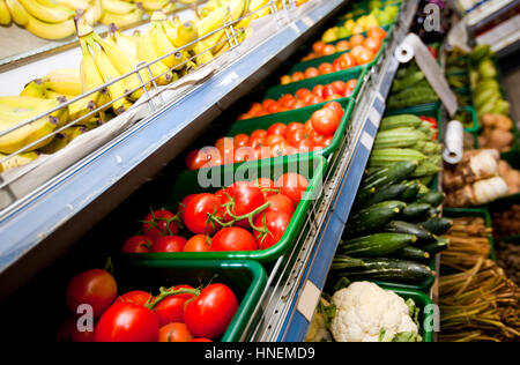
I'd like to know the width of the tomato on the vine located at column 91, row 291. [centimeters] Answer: 7
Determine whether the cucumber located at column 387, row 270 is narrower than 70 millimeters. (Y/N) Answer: Y
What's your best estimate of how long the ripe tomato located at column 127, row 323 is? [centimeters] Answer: 7
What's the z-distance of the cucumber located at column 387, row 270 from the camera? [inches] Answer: 26
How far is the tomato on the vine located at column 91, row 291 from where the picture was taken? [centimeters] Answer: 43
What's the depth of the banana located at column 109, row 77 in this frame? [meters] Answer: 0.55
